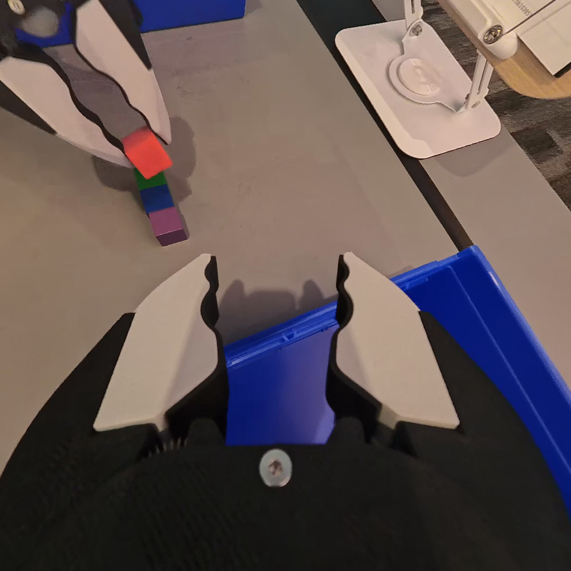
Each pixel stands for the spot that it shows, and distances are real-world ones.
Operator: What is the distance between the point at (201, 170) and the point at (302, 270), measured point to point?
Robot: About 0.154 m.
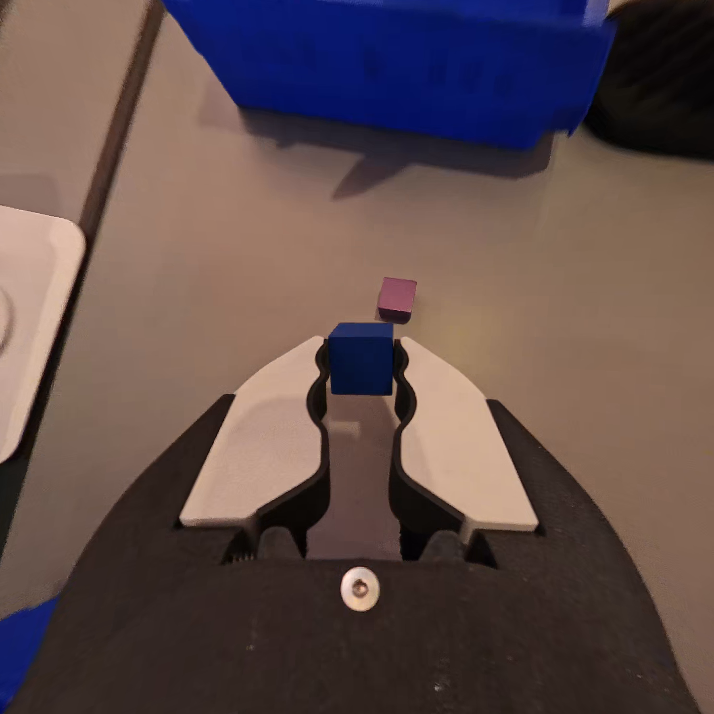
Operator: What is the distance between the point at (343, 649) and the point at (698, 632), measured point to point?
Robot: About 0.320 m.
